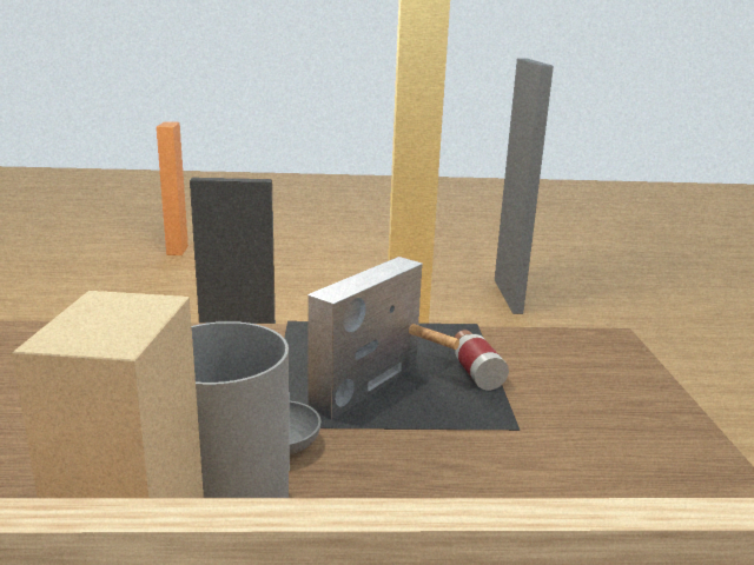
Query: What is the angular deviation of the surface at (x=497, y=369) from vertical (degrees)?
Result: 0
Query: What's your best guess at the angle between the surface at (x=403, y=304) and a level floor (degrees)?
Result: 90
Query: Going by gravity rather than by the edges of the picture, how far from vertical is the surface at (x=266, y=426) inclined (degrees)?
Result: 0
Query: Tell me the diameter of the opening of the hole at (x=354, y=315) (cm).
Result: 4.1
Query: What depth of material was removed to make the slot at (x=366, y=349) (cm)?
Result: 1.4
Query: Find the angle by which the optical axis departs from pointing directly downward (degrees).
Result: 69
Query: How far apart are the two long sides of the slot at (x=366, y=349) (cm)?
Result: 1.5
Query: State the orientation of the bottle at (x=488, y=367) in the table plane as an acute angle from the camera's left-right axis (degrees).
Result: 75
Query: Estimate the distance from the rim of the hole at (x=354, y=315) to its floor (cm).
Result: 0.7
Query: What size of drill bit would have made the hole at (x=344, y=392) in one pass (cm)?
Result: 3.4
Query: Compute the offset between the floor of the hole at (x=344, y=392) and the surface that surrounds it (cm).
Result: 1.2
